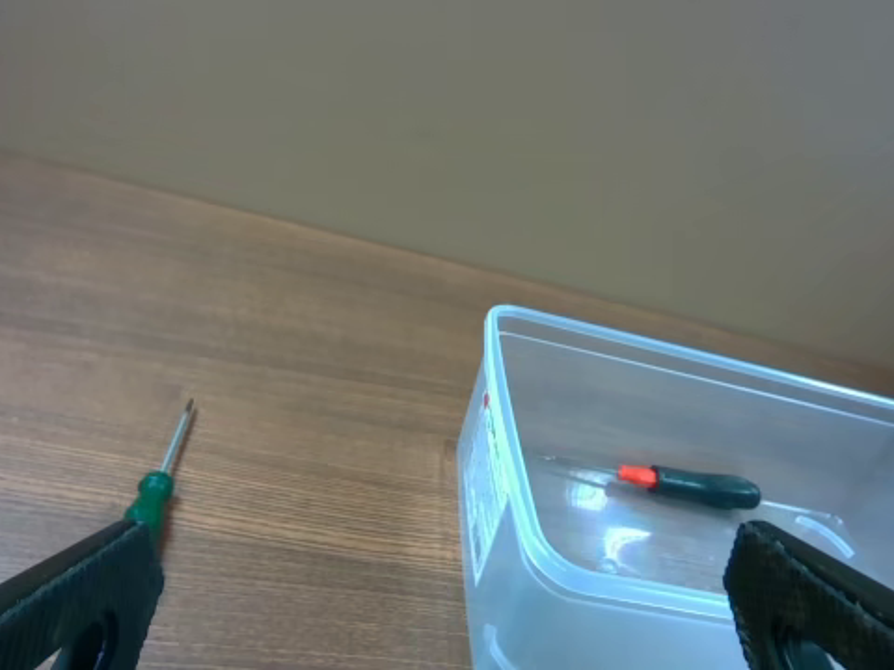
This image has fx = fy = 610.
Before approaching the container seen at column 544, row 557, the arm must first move 3 cm right and 8 cm down.
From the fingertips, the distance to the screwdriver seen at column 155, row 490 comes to 23 cm.
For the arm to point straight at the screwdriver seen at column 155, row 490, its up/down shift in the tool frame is 11 cm down.
